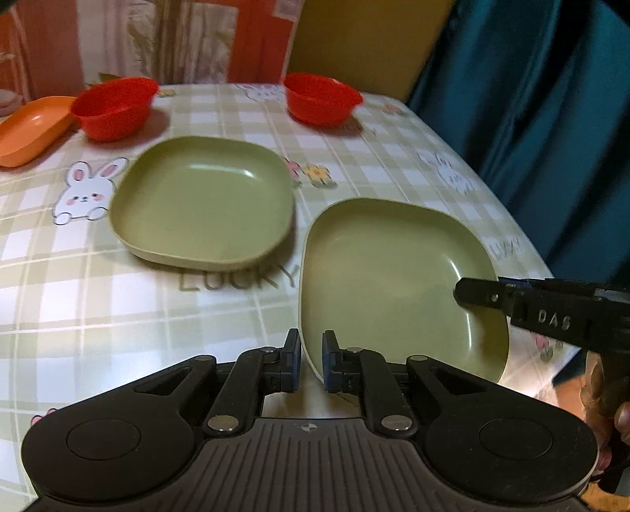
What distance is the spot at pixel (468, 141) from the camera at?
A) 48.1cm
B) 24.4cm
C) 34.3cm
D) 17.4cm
A) 48.1cm
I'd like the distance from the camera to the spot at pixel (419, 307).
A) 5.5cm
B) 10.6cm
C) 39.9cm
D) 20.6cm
D) 20.6cm
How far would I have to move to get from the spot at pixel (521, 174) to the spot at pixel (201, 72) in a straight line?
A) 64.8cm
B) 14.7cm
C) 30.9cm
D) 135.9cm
A) 64.8cm
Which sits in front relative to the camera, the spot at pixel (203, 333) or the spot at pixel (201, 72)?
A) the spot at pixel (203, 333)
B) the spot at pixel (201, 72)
A) the spot at pixel (203, 333)
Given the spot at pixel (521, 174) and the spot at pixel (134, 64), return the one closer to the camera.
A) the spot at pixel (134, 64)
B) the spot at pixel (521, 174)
A) the spot at pixel (134, 64)
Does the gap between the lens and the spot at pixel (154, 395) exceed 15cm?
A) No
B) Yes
A) No
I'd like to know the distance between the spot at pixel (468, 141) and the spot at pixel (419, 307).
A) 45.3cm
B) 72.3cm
A) 45.3cm
